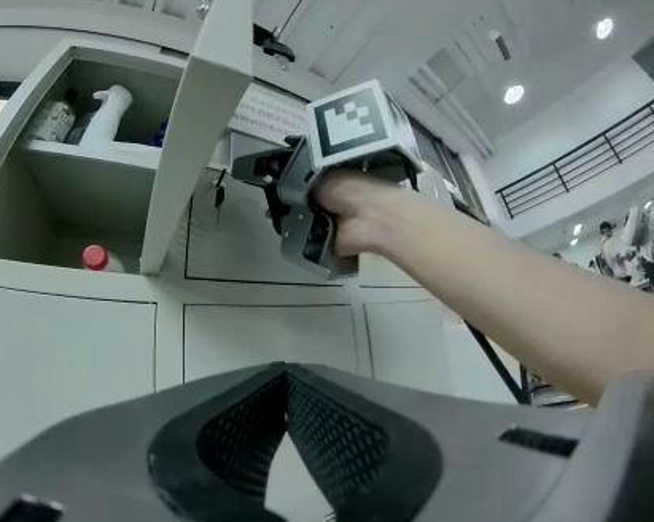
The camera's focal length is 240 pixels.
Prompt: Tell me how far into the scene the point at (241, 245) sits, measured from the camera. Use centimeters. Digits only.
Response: 31.2

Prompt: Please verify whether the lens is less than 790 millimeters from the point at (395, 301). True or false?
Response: True

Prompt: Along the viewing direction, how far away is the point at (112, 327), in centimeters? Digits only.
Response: 18.6

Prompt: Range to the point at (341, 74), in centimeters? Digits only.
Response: 140.2

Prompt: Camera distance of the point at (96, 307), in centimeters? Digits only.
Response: 17.9

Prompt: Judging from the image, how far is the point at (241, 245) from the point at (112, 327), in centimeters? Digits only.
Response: 18.8

